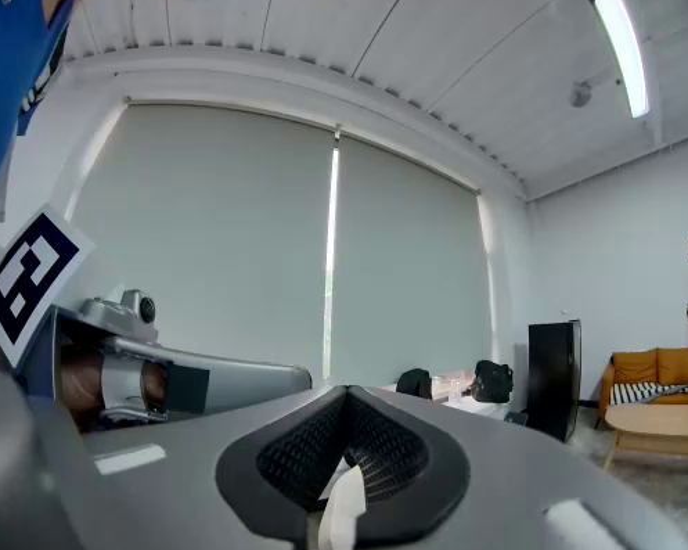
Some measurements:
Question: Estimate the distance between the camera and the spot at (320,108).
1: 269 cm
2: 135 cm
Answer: 2

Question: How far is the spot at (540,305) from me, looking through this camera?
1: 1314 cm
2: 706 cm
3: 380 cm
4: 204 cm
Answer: 4

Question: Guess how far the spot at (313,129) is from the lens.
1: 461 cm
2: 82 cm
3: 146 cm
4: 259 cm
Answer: 3

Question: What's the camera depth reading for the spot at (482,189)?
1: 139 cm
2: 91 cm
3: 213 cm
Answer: 3

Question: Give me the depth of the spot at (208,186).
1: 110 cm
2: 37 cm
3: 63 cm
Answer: 1

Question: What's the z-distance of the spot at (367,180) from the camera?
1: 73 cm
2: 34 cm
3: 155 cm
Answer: 3

